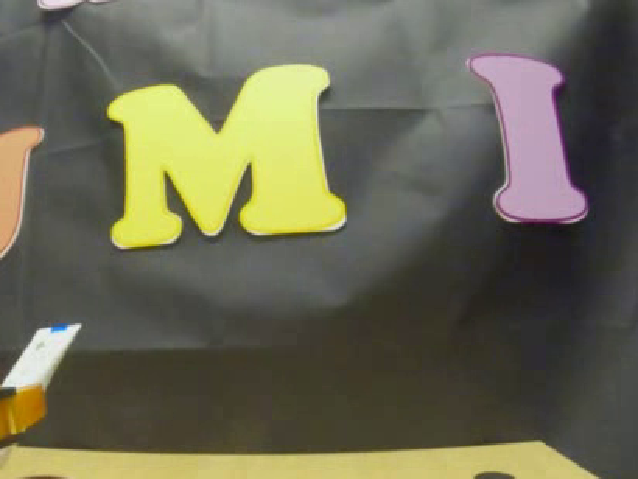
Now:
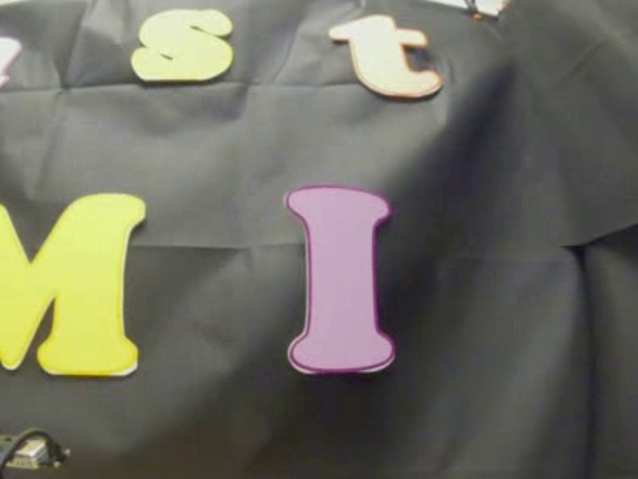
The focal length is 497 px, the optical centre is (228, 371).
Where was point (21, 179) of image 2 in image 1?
[188, 60]
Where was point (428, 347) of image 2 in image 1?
[612, 206]
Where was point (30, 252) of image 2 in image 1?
[215, 123]
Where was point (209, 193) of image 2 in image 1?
[384, 62]
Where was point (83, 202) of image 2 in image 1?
[262, 74]
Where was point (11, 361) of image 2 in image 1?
[212, 228]
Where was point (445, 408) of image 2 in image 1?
[636, 265]
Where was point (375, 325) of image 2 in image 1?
[569, 180]
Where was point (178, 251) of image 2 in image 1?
[368, 112]
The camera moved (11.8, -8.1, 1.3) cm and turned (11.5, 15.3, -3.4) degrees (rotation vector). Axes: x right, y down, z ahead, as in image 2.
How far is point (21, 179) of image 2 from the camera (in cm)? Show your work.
In image 1: (188, 60)
Lens distortion: too large to triangulate
Estimated depth ≈ 71.4 cm
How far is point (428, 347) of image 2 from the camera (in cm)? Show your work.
In image 1: (612, 206)
Lens distortion: too large to triangulate
Estimated depth ≈ 66.1 cm
